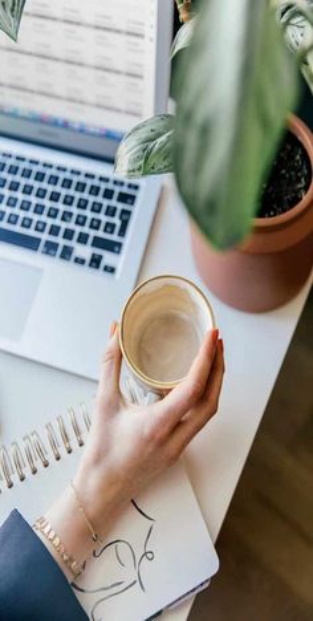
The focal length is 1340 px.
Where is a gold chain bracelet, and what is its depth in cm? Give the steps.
Position in the image: (59, 546)
Edges: (37, 520), (80, 575)
Apparent size = √((80 - 37)² + (575 - 520)²) = 70 px
Actual size ≈ 5.2 cm
Depth = focal length × actual size / apparent size = 1340 × 5.2 / 70 = 99.5 cm
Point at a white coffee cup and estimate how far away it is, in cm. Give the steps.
Position in the image: (162, 335)
Edges: (139, 402), (182, 277)
Apparent size = √((182 - 139)² + (402 - 277)²) = 132 px
Actual size ≈ 10.1 cm
Depth = focal length × actual size / apparent size = 1340 × 10.1 / 132 = 102.5 cm
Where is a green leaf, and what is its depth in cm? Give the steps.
Position in the image: (147, 149)
Edges: (122, 175), (173, 117)
Apparent size = √((173 - 122)² + (175 - 117)²) = 77 px
Actual size ≈ 5.5 cm
Depth = focal length × actual size / apparent size = 1340 × 5.5 / 77 = 95.7 cm
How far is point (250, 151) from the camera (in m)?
0.642
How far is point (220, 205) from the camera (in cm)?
63.6
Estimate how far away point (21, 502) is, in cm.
104.9
